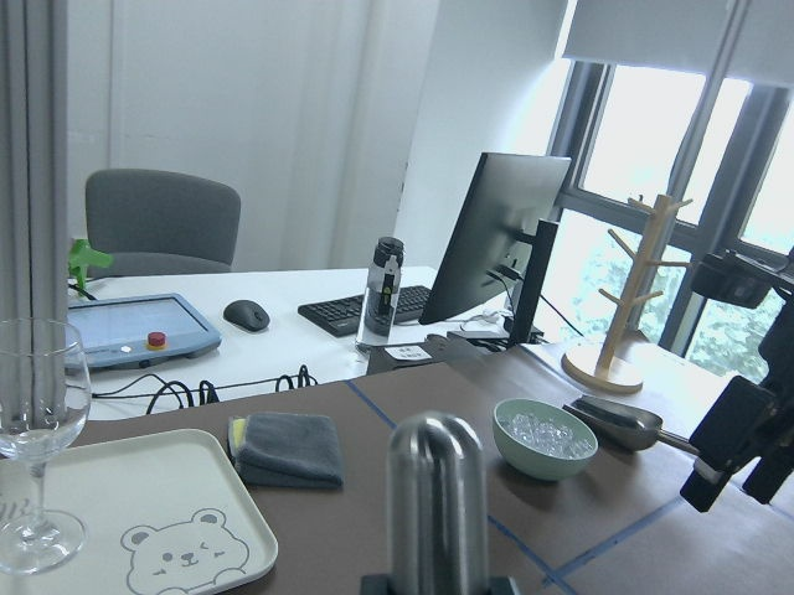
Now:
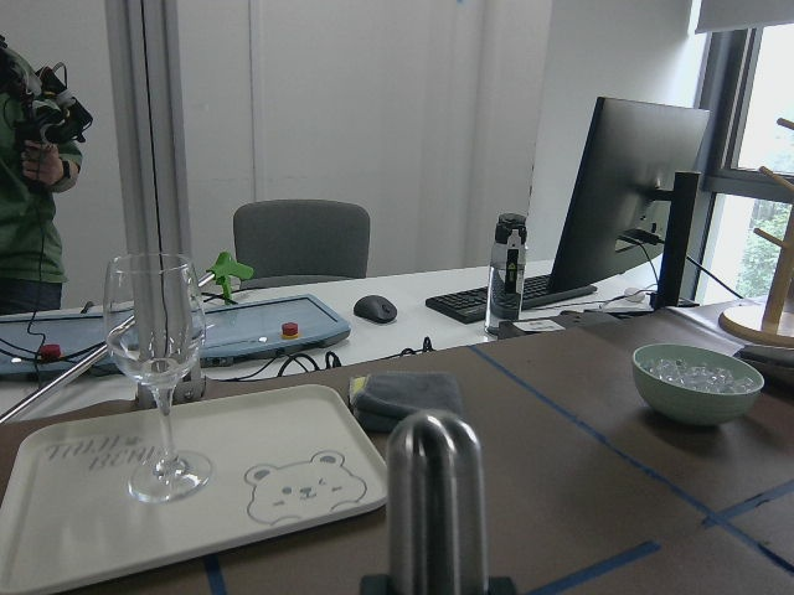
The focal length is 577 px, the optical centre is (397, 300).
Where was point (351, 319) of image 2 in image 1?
[221, 325]
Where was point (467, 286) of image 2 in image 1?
[339, 294]
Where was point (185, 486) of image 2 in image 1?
[56, 554]
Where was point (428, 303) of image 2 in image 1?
[301, 310]
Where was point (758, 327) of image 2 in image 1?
[592, 372]
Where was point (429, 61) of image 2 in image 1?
[315, 38]
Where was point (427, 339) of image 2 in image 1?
[303, 367]
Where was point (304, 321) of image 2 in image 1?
[171, 329]
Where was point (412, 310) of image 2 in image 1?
[284, 317]
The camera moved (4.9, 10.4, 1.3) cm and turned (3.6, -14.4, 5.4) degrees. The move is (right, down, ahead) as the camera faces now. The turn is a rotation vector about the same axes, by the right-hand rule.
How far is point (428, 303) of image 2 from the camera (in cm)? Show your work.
Same point in image 1: (301, 310)
Lens distortion: small
Without the rotation = (301, 310) rotated by (-3.6, 14.4, -5.4) degrees = (450, 348)
Shift in y = 348 − 303 = 45 px
Pixels from centre = 348 − 300 = 48 px
Depth = (focal length × move down − pixels from centre × move ahead) / shift = (577 × 10.4 − 48 × 1.3) / 45 = (6000.8 − 62.4) / 45 = 5938.4 / 45 = 132.0 cm
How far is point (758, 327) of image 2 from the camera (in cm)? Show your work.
Same point in image 1: (592, 372)
Lens distortion: small
Without the rotation = (592, 372) rotated by (-3.6, 14.4, -5.4) degrees = (785, 392)
Shift in y = 392 − 327 = 65 px
Pixels from centre = 392 − 300 = 92 px
Depth = (focal length × move down − pixels from centre × move ahead) / shift = (577 × 10.4 − 92 × 1.3) / 65 = (6000.8 − 119.6) / 65 = 5881.2 / 65 = 90.5 cm
